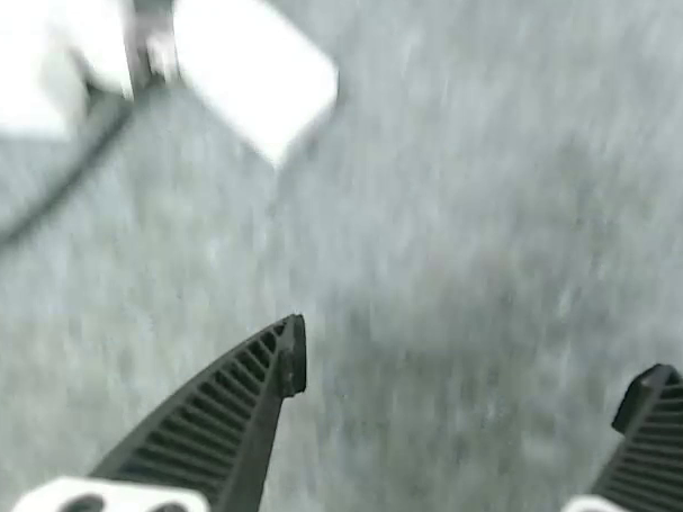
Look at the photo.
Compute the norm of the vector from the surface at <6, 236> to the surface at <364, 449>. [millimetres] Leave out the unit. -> 137
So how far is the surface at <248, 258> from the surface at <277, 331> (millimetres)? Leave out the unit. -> 57
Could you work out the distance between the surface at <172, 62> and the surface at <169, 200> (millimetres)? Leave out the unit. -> 54
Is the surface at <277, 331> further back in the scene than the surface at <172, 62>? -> No.
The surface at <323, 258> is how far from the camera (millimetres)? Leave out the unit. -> 170
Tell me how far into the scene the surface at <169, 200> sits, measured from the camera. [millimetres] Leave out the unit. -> 176
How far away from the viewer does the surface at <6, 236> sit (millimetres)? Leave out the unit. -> 172
